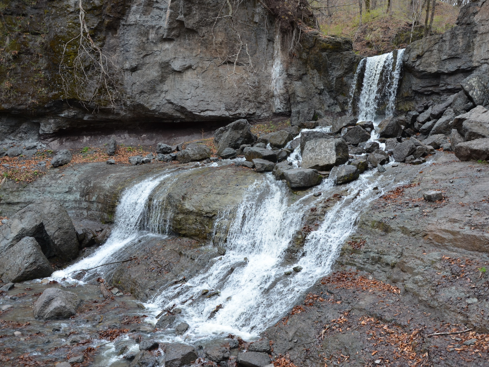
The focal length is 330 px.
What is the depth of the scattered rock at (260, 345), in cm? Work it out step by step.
Endpoints: (247, 347), (271, 348)
Actual span ≈ 36.5 cm
Span in pixels = sqrt((271 - 247)^2 + (348 - 347)^2) = 24 px
Distance from the camera = focal length * actual span / span in pixels = 330 * 36.5 / 24 = 501.9 cm
